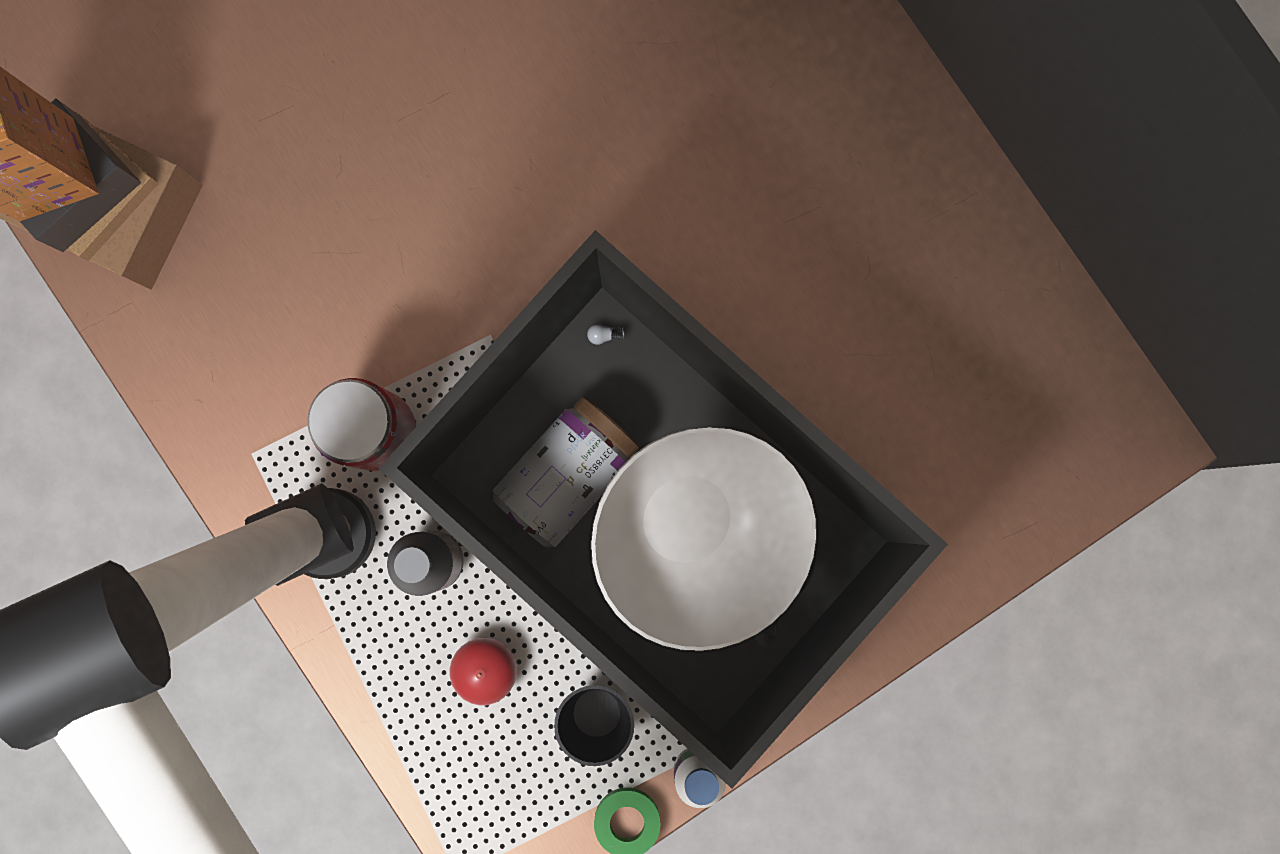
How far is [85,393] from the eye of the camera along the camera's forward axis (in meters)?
2.229

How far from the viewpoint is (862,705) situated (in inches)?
86.82

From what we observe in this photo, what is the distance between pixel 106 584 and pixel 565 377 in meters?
0.798

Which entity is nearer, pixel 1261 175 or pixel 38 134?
pixel 1261 175

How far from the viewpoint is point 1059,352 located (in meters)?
1.489

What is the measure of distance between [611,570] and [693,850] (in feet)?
3.397

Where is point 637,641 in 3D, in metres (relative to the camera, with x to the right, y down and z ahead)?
(-0.002, 0.200, 1.466)

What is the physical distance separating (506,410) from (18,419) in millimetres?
1063

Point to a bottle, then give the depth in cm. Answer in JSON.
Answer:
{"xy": [425, 562], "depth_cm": 132.8}

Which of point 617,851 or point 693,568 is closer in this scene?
point 693,568

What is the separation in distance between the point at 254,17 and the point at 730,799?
1.249 metres

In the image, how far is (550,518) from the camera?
4.596ft

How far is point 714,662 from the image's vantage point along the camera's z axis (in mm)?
1465

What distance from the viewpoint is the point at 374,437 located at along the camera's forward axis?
1.334 meters

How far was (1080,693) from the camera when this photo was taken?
86.89 inches

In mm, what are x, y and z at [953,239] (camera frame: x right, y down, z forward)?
(299, -179, 1495)

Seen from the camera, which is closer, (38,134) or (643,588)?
(38,134)

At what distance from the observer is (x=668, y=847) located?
2193mm
